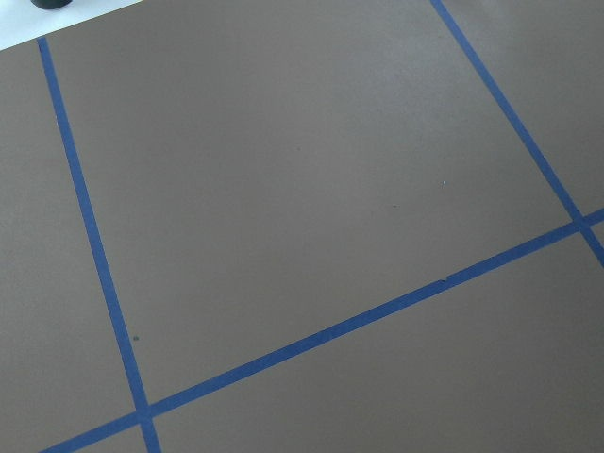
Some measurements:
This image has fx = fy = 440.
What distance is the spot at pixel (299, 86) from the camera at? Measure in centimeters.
44
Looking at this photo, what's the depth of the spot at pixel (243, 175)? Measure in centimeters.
42
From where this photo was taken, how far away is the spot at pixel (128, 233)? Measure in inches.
16
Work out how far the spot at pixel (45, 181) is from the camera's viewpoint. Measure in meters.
0.42
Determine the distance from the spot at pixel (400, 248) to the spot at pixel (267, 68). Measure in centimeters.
23
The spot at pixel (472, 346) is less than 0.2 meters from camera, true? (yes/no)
No
